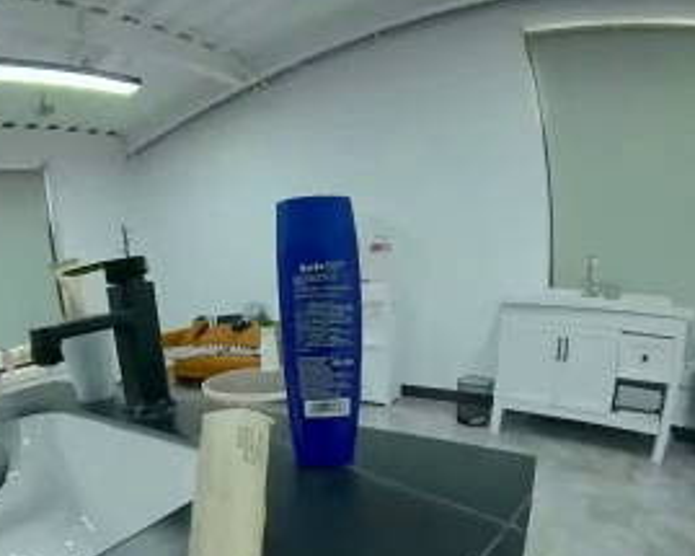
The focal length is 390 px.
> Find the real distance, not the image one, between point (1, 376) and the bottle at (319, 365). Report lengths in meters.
4.28 m.
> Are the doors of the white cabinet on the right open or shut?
The cabinet doors are shut.
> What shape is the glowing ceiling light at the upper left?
a long, thin bar
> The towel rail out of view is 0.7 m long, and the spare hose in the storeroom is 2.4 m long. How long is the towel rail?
0.7 m
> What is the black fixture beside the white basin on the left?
a faucet
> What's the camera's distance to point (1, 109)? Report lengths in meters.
2.82 m.
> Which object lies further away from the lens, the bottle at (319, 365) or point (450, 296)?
Point (450, 296).
